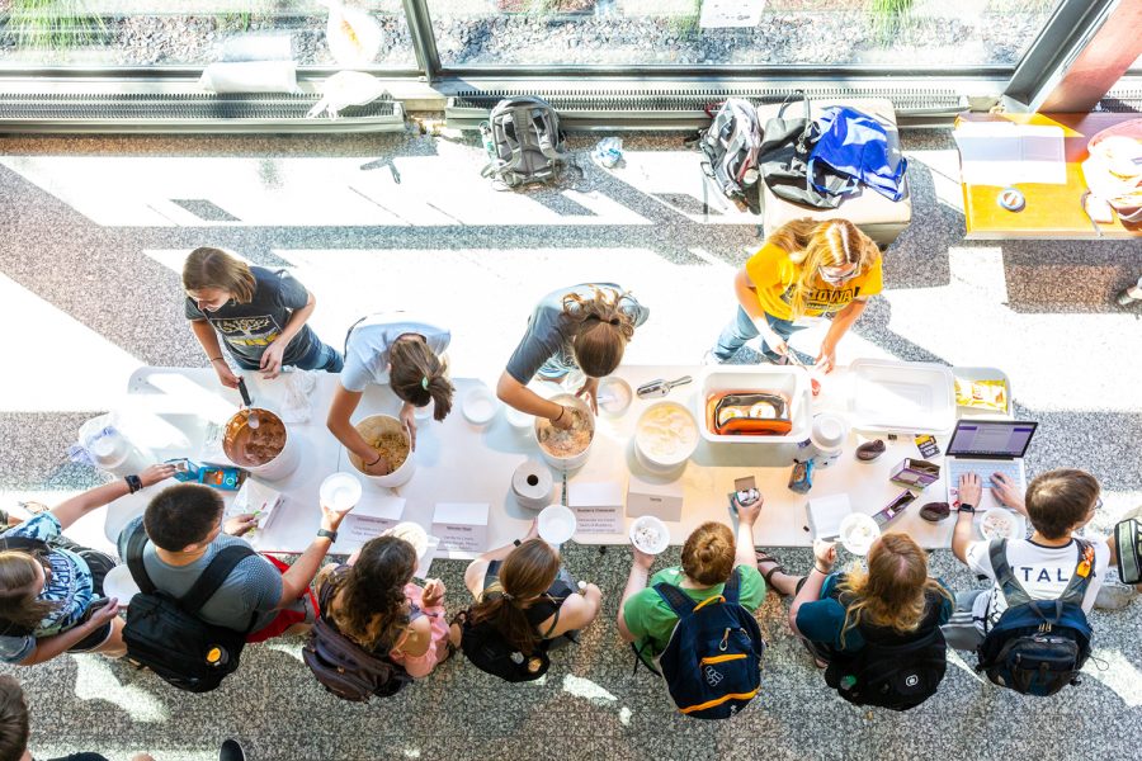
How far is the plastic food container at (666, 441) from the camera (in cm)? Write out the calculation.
Edges: (666, 400), (666, 474)
Actual size: about 27.7 cm
Size in the image = 474 - 400 = 74 px
Focal length: about 760 px
Depth = focal length * actual size / size in the image = 760 * 27.7 / 74 = 284.5 cm
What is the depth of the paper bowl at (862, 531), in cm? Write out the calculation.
Edges: (869, 515), (846, 550)
Actual size: about 14.8 cm
Size in the image = sqrt((869 - 846)^2 + (550 - 515)^2) = 42 px
Depth = focal length * actual size / size in the image = 760 * 14.8 / 42 = 267.8 cm
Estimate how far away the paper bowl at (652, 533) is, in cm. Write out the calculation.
Edges: (628, 536), (670, 536)
Actual size: about 15.3 cm
Size in the image = 670 - 628 = 42 px
Depth = focal length * actual size / size in the image = 760 * 15.3 / 42 = 276.9 cm
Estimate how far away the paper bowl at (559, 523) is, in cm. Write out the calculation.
Edges: (557, 504), (557, 547)
Actual size: about 15.3 cm
Size in the image = 547 - 504 = 43 px
Depth = focal length * actual size / size in the image = 760 * 15.3 / 43 = 270.4 cm
